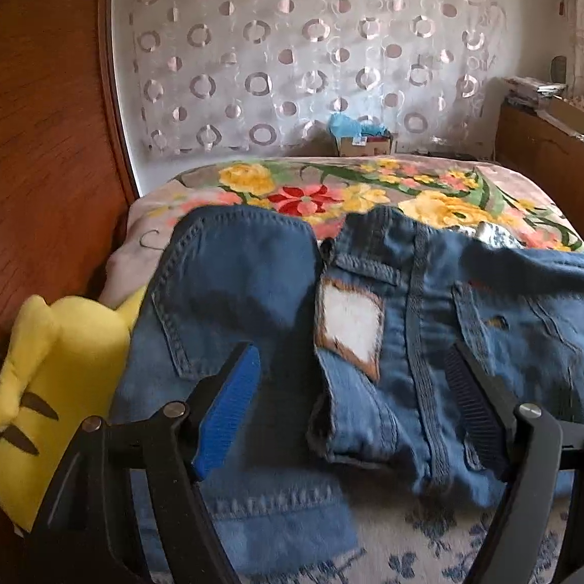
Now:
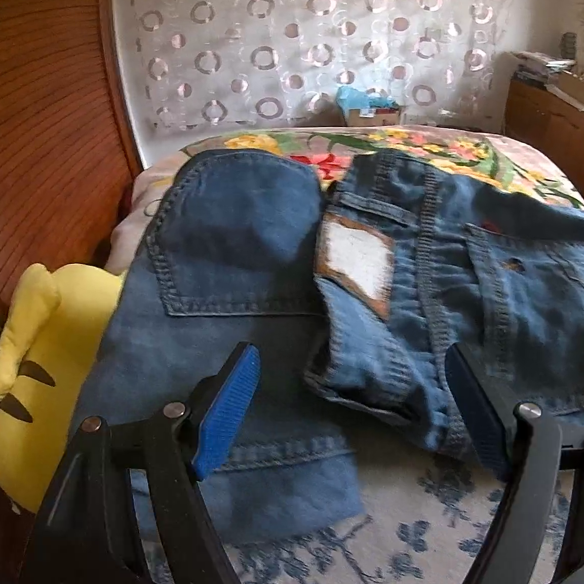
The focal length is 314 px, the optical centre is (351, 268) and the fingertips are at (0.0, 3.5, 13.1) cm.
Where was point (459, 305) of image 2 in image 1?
[444, 364]
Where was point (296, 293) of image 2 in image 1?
[295, 361]
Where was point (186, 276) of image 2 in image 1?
[192, 338]
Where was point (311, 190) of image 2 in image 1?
[307, 251]
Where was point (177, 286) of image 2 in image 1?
[184, 348]
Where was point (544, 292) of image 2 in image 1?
[525, 350]
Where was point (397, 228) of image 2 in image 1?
[388, 288]
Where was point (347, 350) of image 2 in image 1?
[343, 416]
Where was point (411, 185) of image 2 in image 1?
[402, 244]
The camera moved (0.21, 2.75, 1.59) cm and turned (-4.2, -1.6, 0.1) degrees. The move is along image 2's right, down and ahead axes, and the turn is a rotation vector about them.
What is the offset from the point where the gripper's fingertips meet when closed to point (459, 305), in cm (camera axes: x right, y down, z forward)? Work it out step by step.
In image 1: (444, 364)
Lens distortion: too large to triangulate
Depth by eye ≈ 17.6 cm
Right of the camera ≈ 6.3 cm
Down from the camera ≈ 2.2 cm
Offset = (right, down, depth) - fingertips = (6.3, 2.2, 17.6) - (0.0, 3.5, 13.1) = (6.3, -1.3, 4.5) cm
If I closed now, would that point be between the fingertips? no
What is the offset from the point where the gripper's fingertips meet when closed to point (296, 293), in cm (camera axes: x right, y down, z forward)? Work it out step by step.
In image 1: (295, 361)
Lens distortion: too large to triangulate
Depth by eye ≈ 16.8 cm
Right of the camera = (x - centre x) × depth / focal length = (296 - 351) × 16.8 / 314 = -2.9 cm
Down from the camera = (y - centre y) × depth / focal length = (293 - 268) × 16.8 / 314 = 1.3 cm
Offset = (right, down, depth) - fingertips = (-2.9, 1.3, 16.8) - (0.0, 3.5, 13.1) = (-2.9, -2.2, 3.7) cm
If I closed now, would that point be between the fingertips? no
